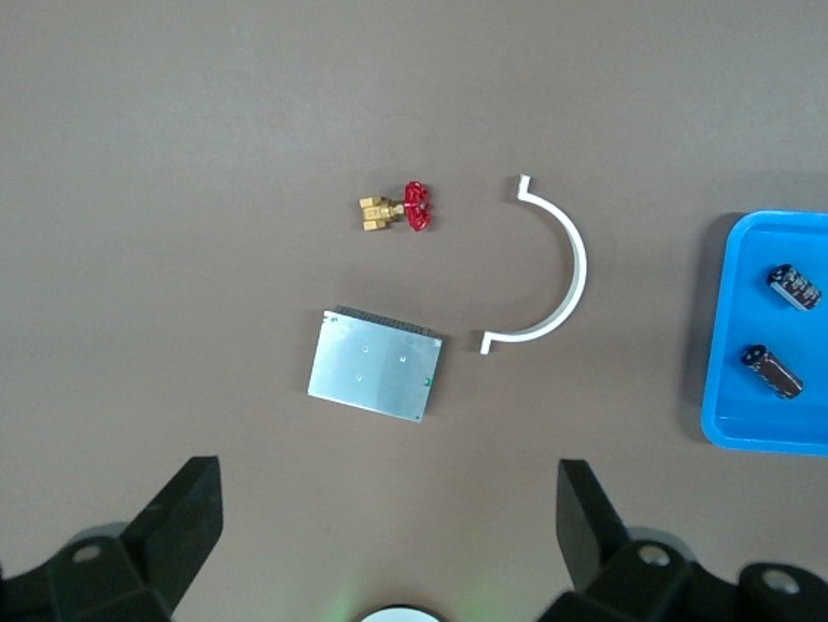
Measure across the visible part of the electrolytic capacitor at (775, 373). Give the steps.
Physical span ≈ 7.2 cm
Opposite edges: (747, 348), (799, 394)
Span in pixels = √((799 - 747)² + (394 - 348)²) = 69 px
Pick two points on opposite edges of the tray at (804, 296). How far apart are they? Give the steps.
Physical span ≈ 26.1 cm
Opposite edges: (795, 452), (809, 213)
Span in pixels = √((809 - 795)² + (452 - 213)²) = 239 px
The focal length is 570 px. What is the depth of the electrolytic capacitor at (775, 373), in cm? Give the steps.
Depth = focal length × physical span / span in pixels = 570 × 7.2 / 69 = 59.5 cm
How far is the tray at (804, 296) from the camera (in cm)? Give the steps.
Depth = focal length × physical span / span in pixels = 570 × 26.1 / 239 = 62.2 cm
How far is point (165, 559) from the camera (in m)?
0.12
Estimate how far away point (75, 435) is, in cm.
68.9
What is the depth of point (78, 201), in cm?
64.4
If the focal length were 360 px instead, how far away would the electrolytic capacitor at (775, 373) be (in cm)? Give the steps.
Depth = focal length × physical span / span in pixels = 360 × 7.2 / 69 = 37.6 cm
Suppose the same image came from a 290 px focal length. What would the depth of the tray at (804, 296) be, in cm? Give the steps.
Depth = focal length × physical span / span in pixels = 290 × 26.1 / 239 = 31.7 cm
